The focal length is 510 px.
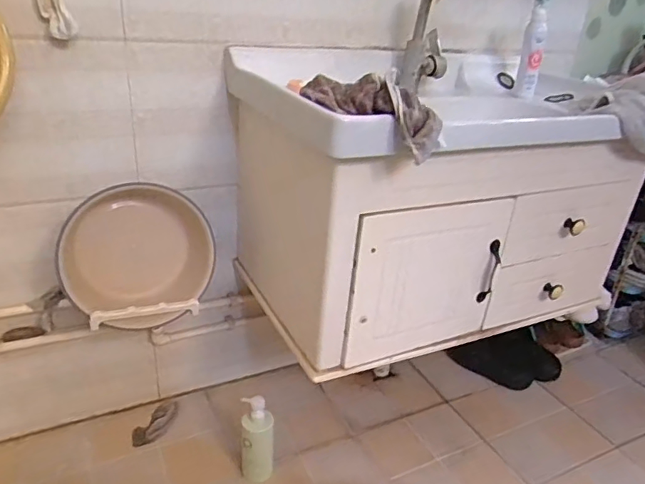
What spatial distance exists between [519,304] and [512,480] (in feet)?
1.347

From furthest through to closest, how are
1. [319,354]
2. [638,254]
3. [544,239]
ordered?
[638,254], [544,239], [319,354]

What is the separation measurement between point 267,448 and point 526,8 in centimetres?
122.6

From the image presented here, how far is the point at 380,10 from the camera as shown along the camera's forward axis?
1138 millimetres

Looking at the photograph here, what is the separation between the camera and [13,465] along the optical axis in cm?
112.5

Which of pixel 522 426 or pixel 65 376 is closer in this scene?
pixel 65 376

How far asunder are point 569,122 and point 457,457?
77.7 cm

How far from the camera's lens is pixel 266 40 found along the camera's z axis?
3.447 ft

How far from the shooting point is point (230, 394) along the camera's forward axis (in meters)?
1.367

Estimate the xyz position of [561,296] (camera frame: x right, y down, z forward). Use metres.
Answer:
(0.523, 0.119, 1.114)

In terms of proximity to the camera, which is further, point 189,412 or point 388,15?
point 189,412

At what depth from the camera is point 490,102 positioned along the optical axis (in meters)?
1.255

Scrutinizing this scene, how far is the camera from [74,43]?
91.9 centimetres

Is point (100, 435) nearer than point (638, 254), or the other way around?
point (100, 435)

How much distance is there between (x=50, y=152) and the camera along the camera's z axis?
0.978 m

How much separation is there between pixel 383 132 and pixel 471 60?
65.1 centimetres

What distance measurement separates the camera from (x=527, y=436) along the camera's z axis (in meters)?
1.463

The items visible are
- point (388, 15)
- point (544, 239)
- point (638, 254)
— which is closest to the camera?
point (544, 239)

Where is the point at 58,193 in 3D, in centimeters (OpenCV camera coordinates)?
(-52.5, -9.6, 101.4)

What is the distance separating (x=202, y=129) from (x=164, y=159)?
0.331 ft

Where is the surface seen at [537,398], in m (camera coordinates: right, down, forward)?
(0.625, 0.458, 1.477)

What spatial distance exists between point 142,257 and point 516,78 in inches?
38.92

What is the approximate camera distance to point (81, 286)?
3.440 feet
